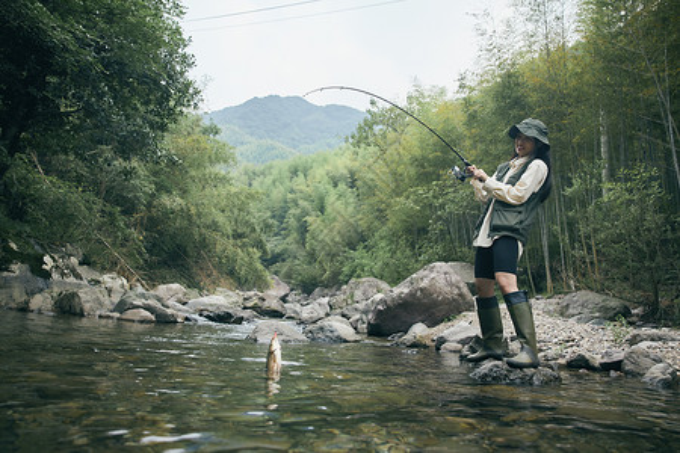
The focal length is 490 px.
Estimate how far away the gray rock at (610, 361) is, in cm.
478.1
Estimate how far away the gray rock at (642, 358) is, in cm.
462.5
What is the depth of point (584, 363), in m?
5.000
